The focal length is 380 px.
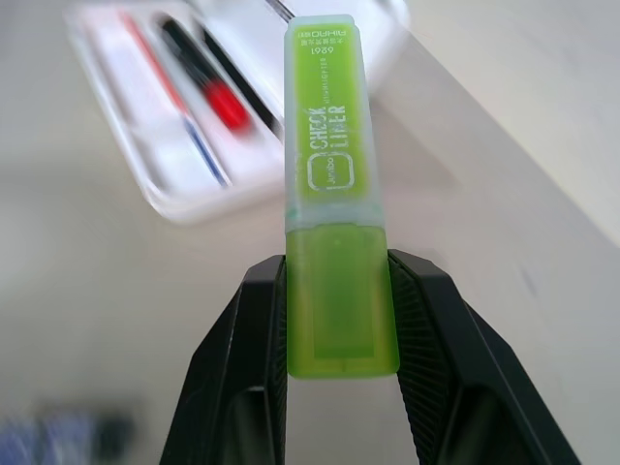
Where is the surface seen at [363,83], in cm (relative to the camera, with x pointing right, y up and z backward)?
(1.8, 4.5, -11.7)

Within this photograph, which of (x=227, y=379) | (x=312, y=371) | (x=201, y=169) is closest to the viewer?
(x=227, y=379)

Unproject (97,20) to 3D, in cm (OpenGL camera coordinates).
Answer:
(-14.8, 15.0, -27.2)

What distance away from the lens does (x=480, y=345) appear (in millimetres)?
63

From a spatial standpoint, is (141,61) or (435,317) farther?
(141,61)

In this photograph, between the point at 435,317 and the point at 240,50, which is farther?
the point at 240,50

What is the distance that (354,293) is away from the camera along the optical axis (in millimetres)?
87

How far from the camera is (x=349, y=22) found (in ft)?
0.414

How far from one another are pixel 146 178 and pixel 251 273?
14.8 cm

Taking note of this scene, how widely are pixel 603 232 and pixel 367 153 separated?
0.695ft

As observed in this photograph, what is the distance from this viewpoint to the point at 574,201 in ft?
0.812

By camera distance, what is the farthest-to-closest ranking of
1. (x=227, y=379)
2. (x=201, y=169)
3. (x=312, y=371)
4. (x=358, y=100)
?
(x=201, y=169) > (x=358, y=100) > (x=312, y=371) > (x=227, y=379)

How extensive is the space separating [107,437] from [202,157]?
0.147 metres

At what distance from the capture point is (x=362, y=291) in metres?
0.087

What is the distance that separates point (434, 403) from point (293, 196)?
0.058 metres

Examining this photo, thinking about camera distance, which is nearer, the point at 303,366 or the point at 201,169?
the point at 303,366

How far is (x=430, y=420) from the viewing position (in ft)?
0.215

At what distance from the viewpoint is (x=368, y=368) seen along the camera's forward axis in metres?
0.081

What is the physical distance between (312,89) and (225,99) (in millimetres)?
151

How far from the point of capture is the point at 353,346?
83 mm

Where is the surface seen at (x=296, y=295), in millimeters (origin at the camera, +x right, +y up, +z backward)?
(-2, -15, -89)

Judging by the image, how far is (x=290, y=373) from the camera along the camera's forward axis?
0.085 meters

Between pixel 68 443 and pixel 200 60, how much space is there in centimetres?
22.9
